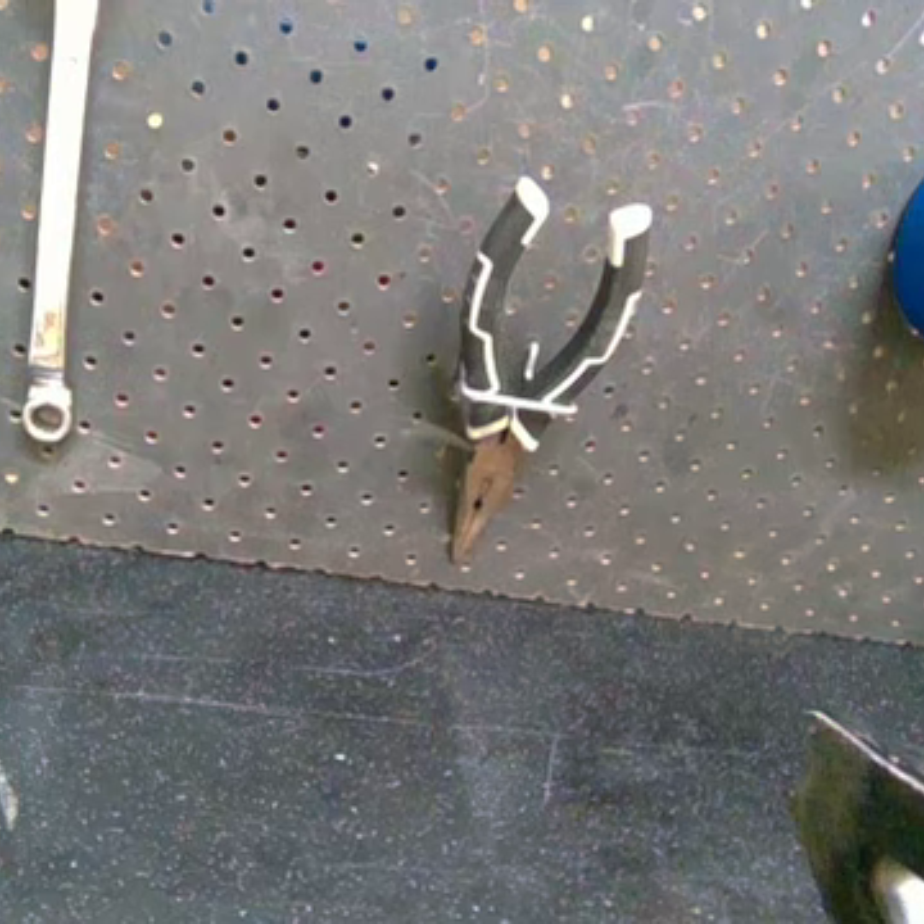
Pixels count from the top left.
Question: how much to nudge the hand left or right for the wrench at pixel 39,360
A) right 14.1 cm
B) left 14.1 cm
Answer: B) left 14.1 cm

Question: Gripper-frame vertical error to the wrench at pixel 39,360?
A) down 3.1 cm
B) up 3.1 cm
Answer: A) down 3.1 cm

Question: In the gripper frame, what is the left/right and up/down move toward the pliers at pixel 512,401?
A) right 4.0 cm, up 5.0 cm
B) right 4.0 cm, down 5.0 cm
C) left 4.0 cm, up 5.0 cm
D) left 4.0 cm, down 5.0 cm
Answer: B) right 4.0 cm, down 5.0 cm

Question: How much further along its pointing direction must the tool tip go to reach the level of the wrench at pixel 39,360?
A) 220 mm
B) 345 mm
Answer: A) 220 mm

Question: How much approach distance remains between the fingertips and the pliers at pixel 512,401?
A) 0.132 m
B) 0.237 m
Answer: B) 0.237 m

